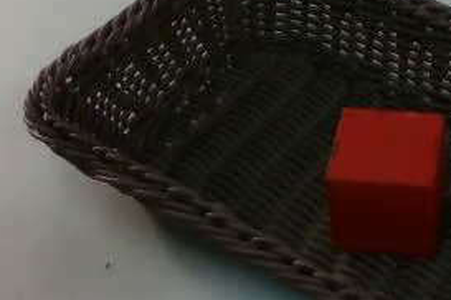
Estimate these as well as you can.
The estimated width of the red cube at (385,165) is five centimetres.
From the viewpoint of this photo, the red cube at (385,165) is forty-six centimetres away.
